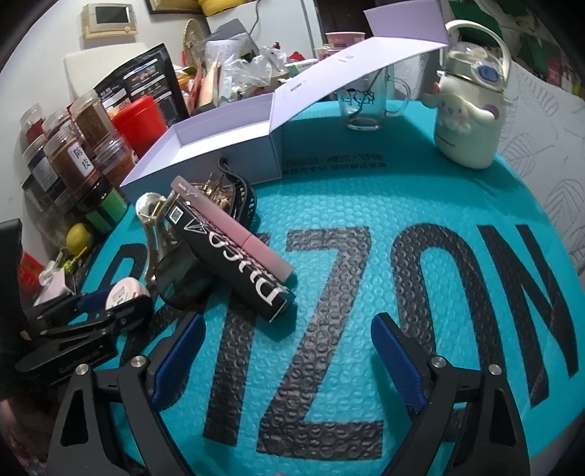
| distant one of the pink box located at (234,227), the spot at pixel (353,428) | the pink box located at (234,227) |
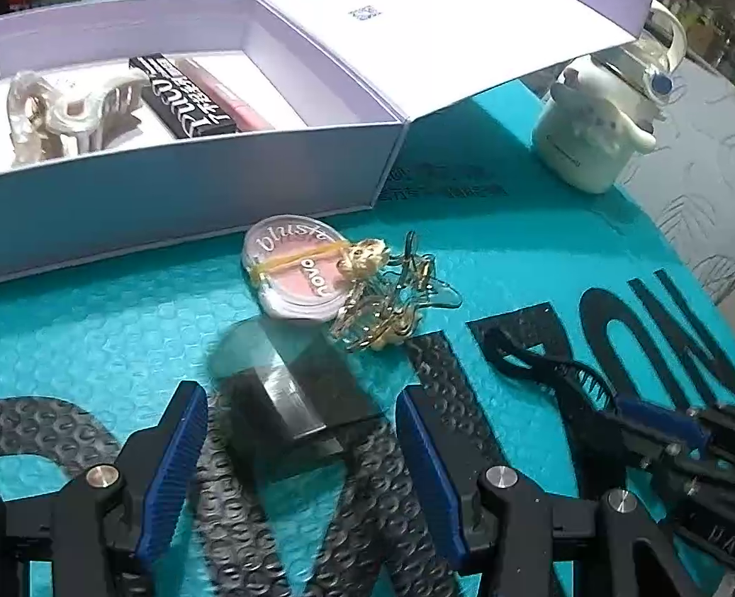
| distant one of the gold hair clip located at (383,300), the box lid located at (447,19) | the box lid |
